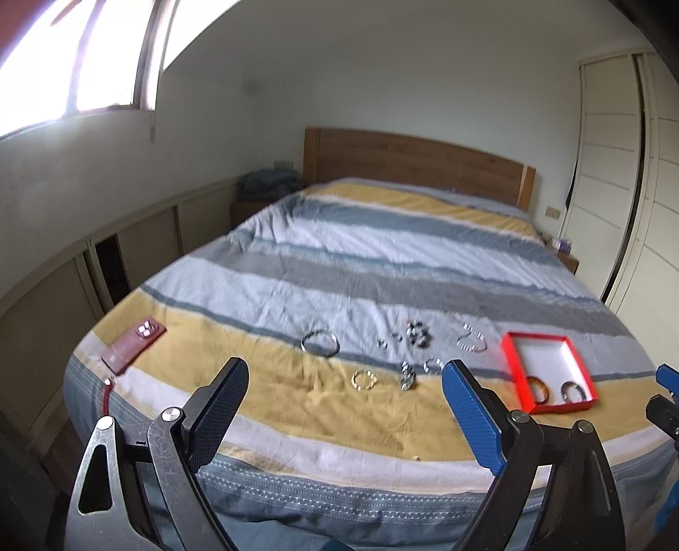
depth at the dark red phone at (134, 346) - 39.3 cm
depth at the wooden headboard at (416, 163) - 175.2 cm
depth at the red box at (526, 339) - 49.9 cm
depth at pixel (360, 77) - 152.1 cm
depth at pixel (310, 377) - 41.2 cm
depth at pixel (419, 372) - 44.4 cm
depth to pixel (206, 210) - 153.2 cm
pixel (147, 190) camera distance - 98.7 cm
